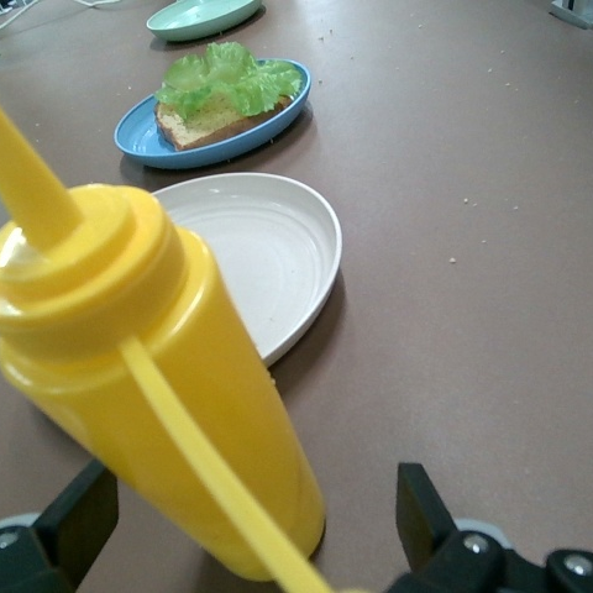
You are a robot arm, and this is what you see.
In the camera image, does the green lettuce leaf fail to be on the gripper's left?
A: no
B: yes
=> A
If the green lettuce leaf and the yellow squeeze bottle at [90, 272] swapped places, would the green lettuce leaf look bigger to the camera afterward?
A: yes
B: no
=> A
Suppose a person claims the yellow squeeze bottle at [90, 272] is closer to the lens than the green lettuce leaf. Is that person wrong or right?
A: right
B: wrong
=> A
